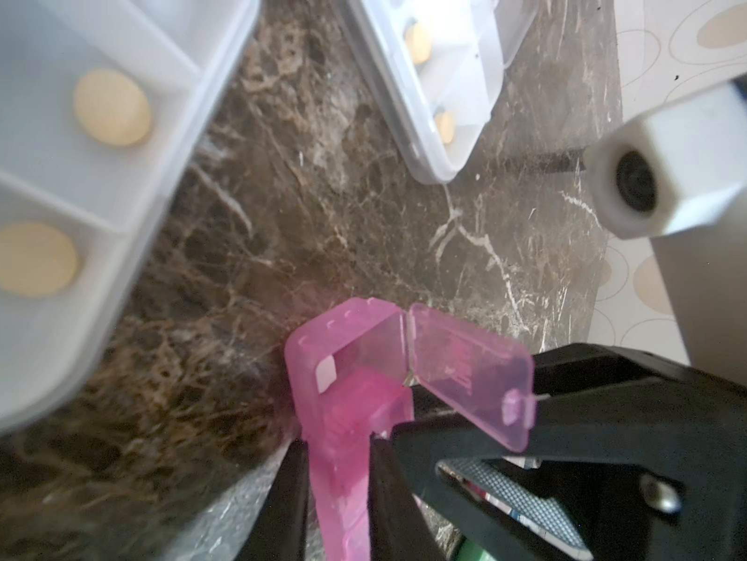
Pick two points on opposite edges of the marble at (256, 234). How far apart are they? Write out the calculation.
Physical size ≈ 12.7 cm
Endpoints: (256, 29), (256, 510)
Size in the image = 510 − 29 = 481 px
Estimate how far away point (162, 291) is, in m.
0.072
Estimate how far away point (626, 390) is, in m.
0.085
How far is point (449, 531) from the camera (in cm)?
21.1
